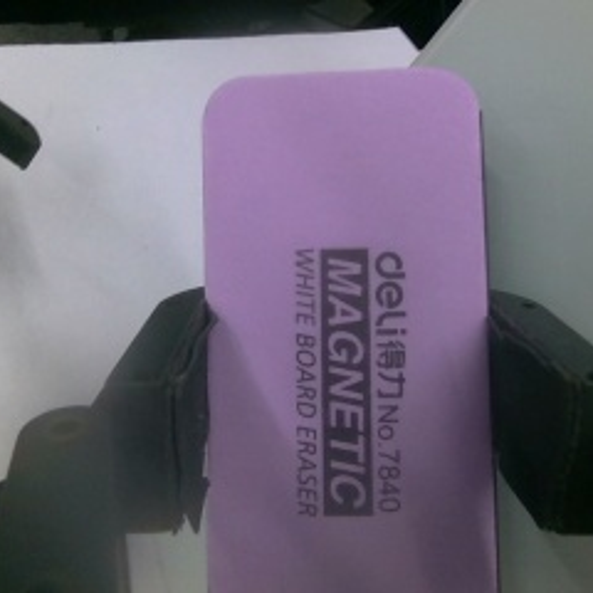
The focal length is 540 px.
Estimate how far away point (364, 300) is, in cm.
8.3
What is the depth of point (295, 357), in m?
0.083
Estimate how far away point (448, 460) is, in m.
0.081
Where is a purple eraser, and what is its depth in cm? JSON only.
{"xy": [349, 512], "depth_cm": 8.2}
